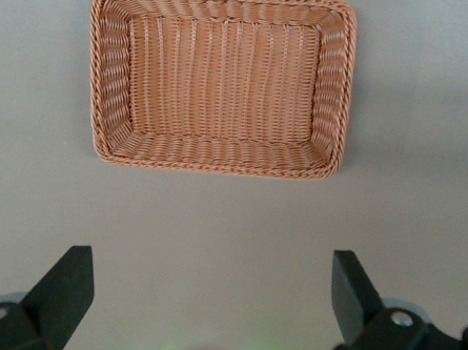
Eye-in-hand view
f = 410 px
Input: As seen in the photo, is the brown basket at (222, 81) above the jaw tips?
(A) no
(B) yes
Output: (B) yes
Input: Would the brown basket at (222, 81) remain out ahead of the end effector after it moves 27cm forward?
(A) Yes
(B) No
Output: (A) Yes
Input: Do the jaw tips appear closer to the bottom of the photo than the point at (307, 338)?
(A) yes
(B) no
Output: (B) no
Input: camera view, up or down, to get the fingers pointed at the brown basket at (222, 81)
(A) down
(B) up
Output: (B) up
